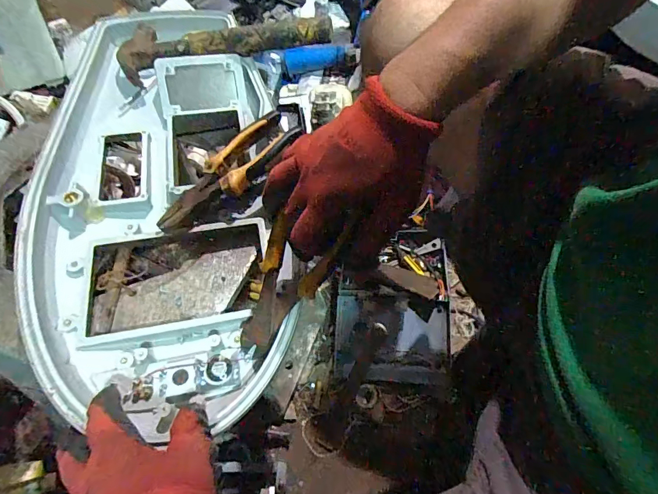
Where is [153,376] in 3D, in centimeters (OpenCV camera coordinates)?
(-15.8, 11.6, 35.5)

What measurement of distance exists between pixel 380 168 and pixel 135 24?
532mm

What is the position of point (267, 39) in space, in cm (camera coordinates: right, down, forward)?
(-8.2, -27.6, 52.7)

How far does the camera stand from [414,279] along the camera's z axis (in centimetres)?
75.6

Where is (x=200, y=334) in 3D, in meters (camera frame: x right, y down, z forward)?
(-0.128, 0.087, 0.394)

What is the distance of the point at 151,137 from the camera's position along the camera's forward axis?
521 millimetres

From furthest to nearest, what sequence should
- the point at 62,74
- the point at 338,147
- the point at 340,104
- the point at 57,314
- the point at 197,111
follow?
the point at 62,74
the point at 340,104
the point at 197,111
the point at 57,314
the point at 338,147

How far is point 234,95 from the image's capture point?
1.773 feet

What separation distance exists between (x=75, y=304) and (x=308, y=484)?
1.490 ft

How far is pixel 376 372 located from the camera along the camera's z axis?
721 mm

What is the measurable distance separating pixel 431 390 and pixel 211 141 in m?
0.548

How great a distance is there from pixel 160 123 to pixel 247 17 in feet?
2.450

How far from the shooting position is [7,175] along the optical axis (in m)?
0.504

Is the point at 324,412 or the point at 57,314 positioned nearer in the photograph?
the point at 57,314

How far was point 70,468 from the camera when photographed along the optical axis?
268 mm

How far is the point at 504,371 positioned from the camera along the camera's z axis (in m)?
0.681

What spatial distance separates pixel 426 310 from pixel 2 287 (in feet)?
2.033

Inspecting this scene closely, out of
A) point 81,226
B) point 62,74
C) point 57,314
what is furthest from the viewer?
point 62,74

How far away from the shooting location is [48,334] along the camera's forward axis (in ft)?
1.191

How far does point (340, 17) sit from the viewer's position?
113.9 centimetres

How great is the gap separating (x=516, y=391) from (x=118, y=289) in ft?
2.043

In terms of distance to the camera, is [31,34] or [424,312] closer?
[424,312]

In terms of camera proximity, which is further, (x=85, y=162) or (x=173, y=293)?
(x=85, y=162)
